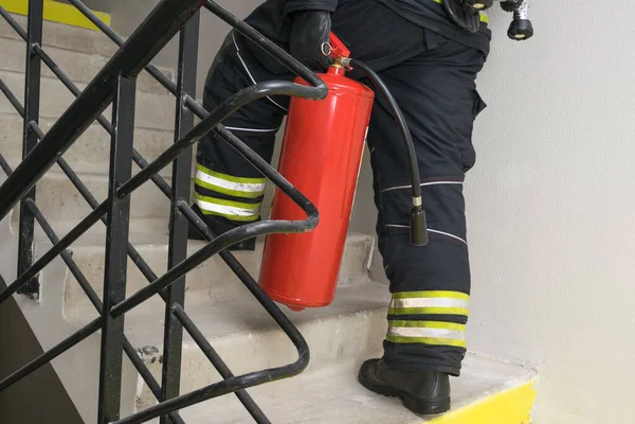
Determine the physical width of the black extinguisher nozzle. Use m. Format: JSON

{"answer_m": 0.03}

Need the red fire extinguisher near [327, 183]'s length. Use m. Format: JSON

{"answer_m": 0.54}

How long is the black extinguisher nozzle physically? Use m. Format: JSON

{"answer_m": 0.08}

